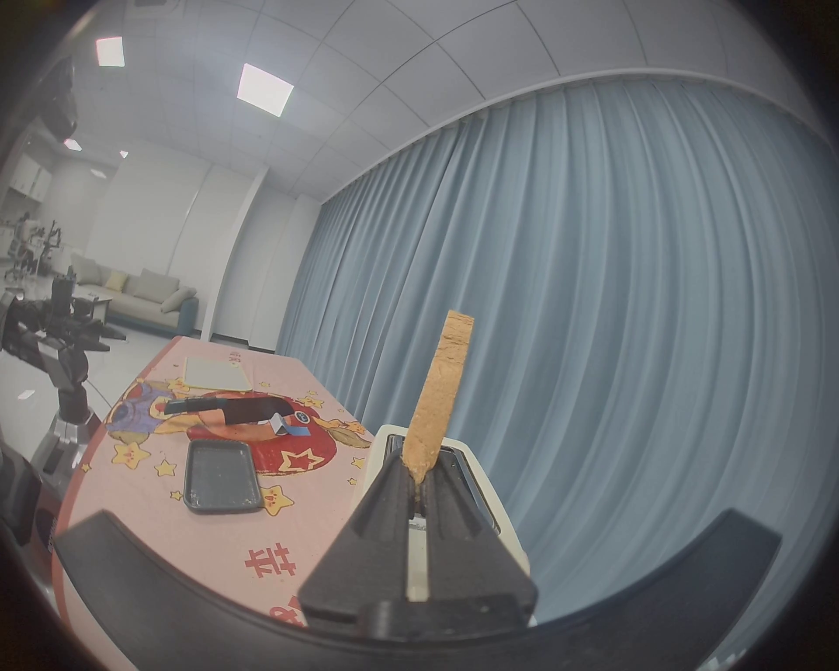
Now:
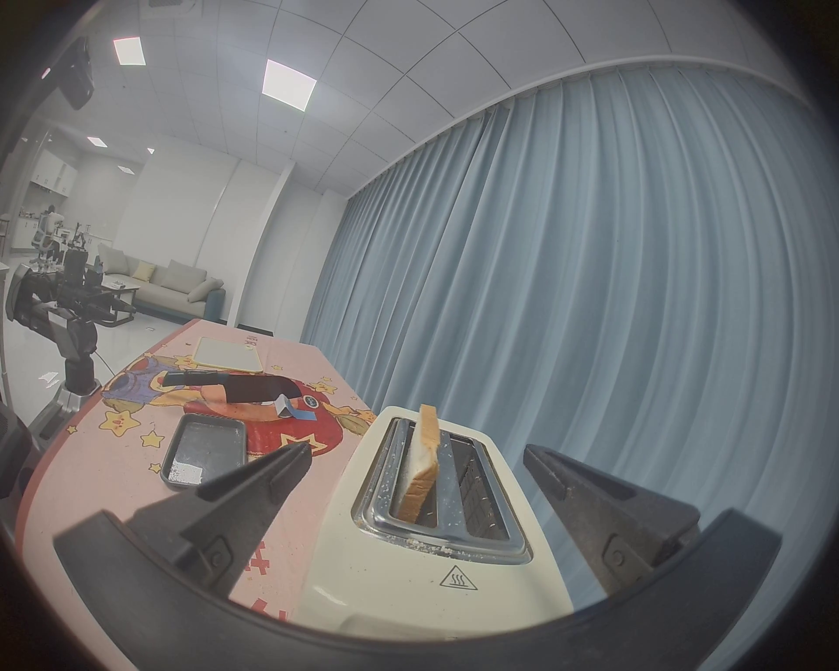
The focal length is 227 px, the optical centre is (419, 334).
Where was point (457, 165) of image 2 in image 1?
[431, 175]
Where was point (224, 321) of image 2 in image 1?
[199, 331]
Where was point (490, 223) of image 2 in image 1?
[464, 234]
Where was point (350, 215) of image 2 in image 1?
[324, 221]
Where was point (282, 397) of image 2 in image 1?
[277, 416]
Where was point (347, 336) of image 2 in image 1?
[325, 344]
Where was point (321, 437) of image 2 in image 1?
[317, 451]
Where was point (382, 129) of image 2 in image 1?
[358, 136]
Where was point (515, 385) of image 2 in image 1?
[490, 390]
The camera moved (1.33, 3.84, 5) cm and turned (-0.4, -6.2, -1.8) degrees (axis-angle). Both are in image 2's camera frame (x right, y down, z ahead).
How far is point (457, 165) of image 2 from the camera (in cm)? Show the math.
Match in image 1: (431, 175)
Lens distortion: too large to triangulate
Depth ≈ 141.4 cm
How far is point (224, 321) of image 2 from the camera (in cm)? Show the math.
Match in image 1: (199, 331)
Lens distortion: too large to triangulate
Depth ≈ 294.9 cm
